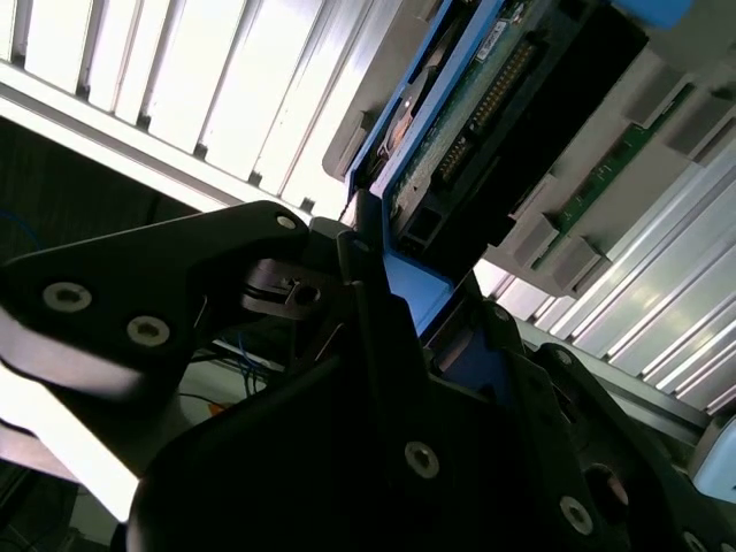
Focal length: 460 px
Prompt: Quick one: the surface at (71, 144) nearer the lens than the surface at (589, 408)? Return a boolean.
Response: false

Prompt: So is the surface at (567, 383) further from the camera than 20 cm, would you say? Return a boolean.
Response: false

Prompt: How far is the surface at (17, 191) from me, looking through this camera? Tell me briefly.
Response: Looks like 122.6 cm.

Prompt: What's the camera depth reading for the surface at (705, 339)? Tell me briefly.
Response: 36.5 cm, roughly.

